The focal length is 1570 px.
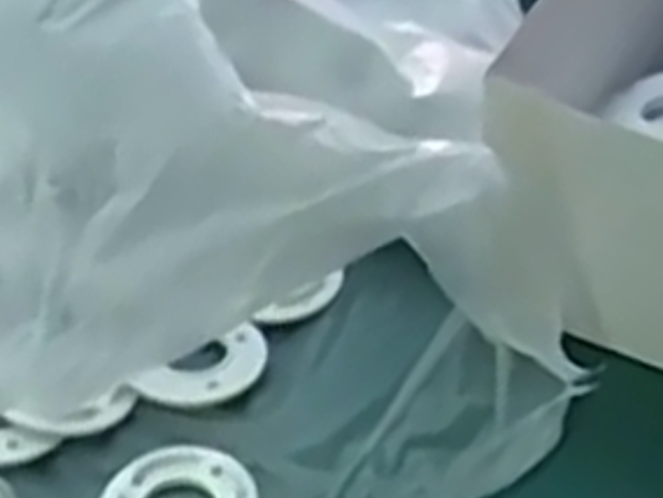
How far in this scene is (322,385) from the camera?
0.488 meters

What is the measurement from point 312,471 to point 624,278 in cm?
10.9

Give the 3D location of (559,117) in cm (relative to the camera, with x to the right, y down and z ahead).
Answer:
(6.4, -3.7, 43.7)

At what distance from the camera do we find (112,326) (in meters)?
0.449

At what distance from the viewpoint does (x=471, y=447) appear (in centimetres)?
46.5

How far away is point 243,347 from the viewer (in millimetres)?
503

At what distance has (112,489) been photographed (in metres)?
0.468

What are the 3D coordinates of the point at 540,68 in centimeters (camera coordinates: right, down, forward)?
(7.6, -6.6, 56.6)

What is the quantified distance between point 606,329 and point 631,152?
0.078 metres

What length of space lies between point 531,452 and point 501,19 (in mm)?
151

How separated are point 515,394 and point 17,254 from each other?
156 mm

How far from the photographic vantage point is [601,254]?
0.466 m

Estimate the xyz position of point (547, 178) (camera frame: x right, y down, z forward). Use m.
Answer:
(0.063, -0.021, 0.455)

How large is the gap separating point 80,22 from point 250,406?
0.424ft

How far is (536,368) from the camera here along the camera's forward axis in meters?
0.480

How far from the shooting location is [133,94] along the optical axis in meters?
0.437

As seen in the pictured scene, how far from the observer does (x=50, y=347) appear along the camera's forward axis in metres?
0.450

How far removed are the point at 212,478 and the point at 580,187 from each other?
0.451 feet
